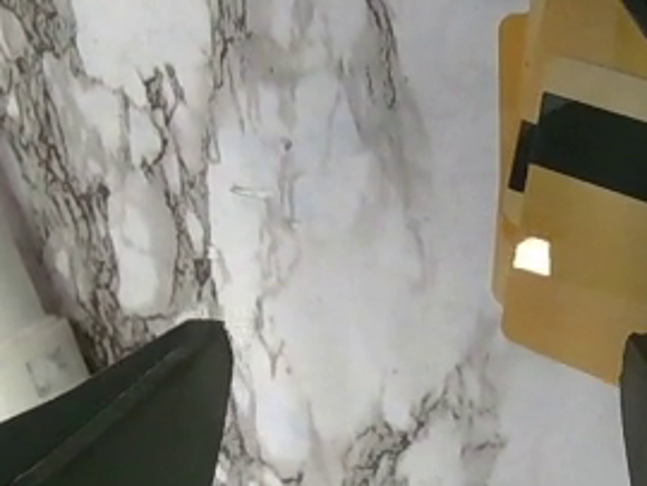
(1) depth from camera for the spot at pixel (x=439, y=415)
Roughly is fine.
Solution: approximately 19 cm
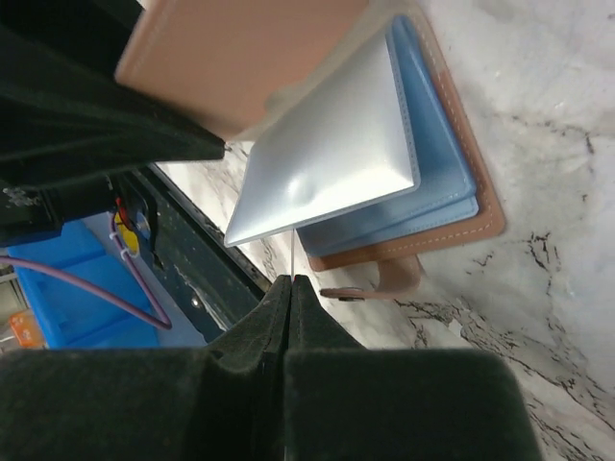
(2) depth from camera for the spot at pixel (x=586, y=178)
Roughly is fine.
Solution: approximately 11 cm
